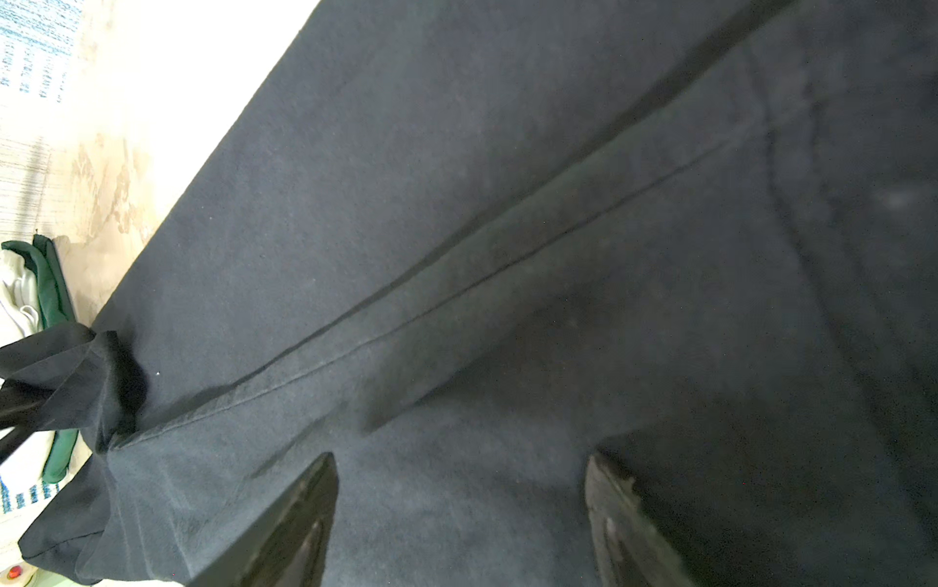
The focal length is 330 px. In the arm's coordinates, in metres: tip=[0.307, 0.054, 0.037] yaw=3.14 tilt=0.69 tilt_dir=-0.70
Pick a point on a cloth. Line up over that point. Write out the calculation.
Cloth: at (545, 231)
Spot straight below the gripper: (488, 450)
Gap right in the picture ~ 0.021 m
Gap up in the picture ~ 0.066 m
Picture right, in the arm's axes = (cos(yaw), sin(yaw)) = (cos(3.14), sin(3.14)) = (-1.000, 0.002)
Picture up, in the arm's axes = (-sin(yaw), cos(yaw)) = (-0.002, -1.000)
Move = gap right * picture right + gap up * picture up = 0.021 * (-1.000, 0.002) + 0.066 * (-0.002, -1.000) = (-0.021, -0.066) m
Target = tip + move = (0.307, 0.054) + (-0.021, -0.066) = (0.286, -0.012) m
Distance to move = sqrt((-0.021)**2 + (-0.066)**2) = 0.069 m
Lined up to begin with (within 0.02 m)? 0.069 >= 0.02, so no
